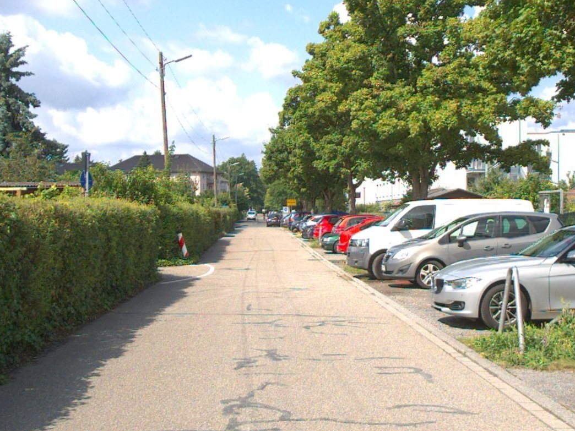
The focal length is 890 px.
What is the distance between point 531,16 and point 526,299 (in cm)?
403

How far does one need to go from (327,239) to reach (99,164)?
1276cm

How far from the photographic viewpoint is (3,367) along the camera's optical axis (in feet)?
28.3

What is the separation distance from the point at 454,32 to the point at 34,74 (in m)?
42.7

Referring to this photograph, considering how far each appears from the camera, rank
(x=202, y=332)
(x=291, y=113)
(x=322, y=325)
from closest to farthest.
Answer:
1. (x=202, y=332)
2. (x=322, y=325)
3. (x=291, y=113)

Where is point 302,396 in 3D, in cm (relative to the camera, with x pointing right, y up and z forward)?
(13, -149, 773)

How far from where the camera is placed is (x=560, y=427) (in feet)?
21.4

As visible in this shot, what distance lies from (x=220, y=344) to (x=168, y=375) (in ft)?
6.81

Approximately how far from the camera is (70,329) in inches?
456

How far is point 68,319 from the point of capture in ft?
39.0

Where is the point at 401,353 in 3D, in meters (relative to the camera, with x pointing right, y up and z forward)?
(1.29, -1.49, 10.06)

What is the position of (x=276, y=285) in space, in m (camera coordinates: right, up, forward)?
(-0.25, -1.51, 20.01)

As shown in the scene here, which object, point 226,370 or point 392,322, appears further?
point 392,322

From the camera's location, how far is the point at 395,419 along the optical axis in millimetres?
6829

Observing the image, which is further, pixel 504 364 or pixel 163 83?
pixel 163 83

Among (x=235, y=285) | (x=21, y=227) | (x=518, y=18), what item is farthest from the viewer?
(x=235, y=285)

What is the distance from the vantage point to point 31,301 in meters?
9.50

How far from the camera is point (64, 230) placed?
11.0 meters

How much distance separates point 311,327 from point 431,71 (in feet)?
38.2

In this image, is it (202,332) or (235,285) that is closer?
(202,332)

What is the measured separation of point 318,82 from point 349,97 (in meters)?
0.96

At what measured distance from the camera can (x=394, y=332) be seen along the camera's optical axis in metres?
12.0

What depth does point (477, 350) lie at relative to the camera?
10.2m
